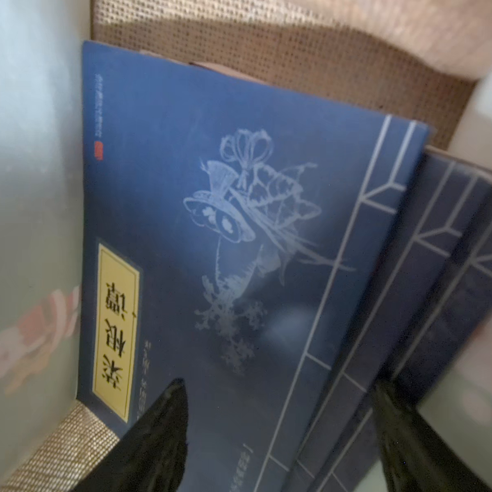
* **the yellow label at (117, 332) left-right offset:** Left: 9 centimetres.
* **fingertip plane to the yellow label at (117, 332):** 5 centimetres.
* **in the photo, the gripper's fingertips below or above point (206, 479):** Above.
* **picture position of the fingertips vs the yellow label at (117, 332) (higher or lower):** Lower.
